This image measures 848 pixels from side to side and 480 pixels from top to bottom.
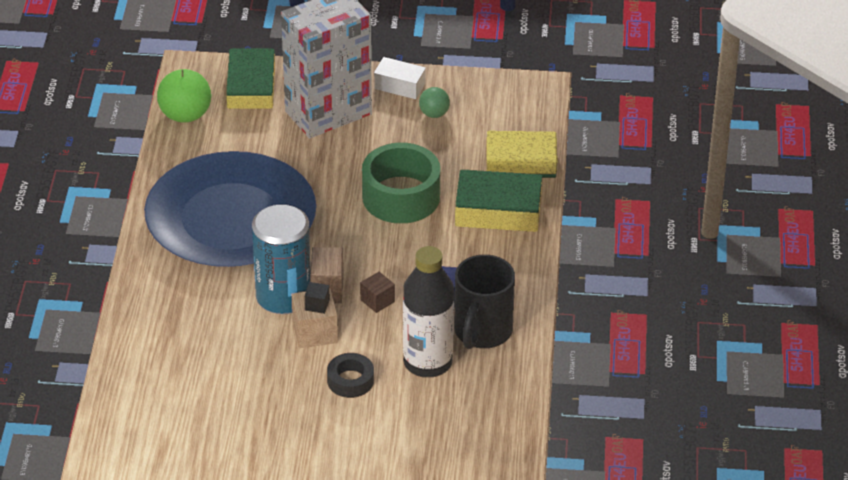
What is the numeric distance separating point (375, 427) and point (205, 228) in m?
0.388

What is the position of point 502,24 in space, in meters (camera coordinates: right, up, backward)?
(0.140, 0.386, -4.770)

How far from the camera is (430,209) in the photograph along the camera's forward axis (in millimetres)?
3269

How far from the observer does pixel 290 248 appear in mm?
3071

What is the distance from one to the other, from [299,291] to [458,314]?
7.50 inches

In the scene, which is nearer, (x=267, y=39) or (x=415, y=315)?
(x=415, y=315)

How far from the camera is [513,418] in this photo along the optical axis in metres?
3.025

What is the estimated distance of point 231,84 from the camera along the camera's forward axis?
3412 mm

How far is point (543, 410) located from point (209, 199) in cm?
53.2

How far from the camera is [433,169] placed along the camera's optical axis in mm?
3264

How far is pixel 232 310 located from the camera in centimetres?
315.0

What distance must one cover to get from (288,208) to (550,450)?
1.042 m

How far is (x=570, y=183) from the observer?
175.54 inches

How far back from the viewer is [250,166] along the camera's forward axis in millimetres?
3319

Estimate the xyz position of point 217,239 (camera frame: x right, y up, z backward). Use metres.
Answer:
(-0.250, 0.001, -3.234)

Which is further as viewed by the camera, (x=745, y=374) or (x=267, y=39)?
(x=267, y=39)

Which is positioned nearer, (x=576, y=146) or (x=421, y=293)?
(x=421, y=293)
